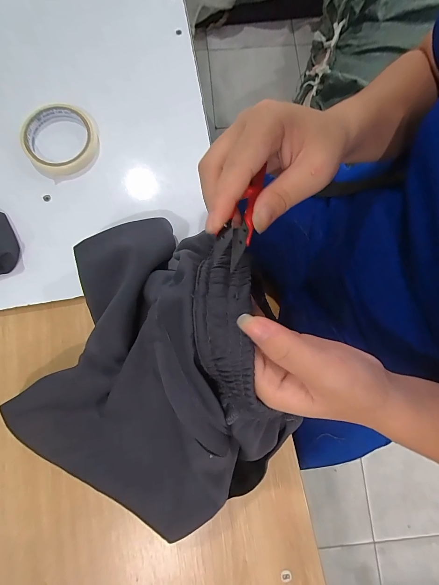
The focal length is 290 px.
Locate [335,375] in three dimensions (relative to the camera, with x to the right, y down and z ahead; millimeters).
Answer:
(64, 46, 160)

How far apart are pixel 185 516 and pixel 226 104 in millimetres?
1397

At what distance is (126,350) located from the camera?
28.1cm

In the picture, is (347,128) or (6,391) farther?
(6,391)

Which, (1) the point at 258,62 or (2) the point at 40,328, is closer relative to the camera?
(2) the point at 40,328

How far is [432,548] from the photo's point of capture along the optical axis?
98.2 cm

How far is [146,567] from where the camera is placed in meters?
0.30

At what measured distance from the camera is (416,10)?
0.81 metres

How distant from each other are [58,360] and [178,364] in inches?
8.09

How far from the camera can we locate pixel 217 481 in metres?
0.26

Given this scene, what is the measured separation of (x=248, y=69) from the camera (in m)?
1.30

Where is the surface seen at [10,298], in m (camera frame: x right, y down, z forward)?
(-0.245, 0.007, 0.339)

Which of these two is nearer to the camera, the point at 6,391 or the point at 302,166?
the point at 302,166

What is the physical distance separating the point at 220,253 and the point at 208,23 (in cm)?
164.8

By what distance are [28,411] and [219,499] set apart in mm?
211

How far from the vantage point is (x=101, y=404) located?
0.974 ft

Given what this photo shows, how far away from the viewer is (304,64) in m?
1.33

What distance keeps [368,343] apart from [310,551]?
23.3cm

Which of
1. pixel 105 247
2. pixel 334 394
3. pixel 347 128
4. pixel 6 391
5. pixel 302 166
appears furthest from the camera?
pixel 6 391

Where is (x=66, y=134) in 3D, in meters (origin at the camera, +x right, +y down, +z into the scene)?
(-0.206, -0.213, 0.387)

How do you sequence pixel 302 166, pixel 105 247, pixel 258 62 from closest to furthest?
1. pixel 302 166
2. pixel 105 247
3. pixel 258 62

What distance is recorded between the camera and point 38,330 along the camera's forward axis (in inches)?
13.57

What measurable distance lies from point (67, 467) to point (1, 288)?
0.710 feet
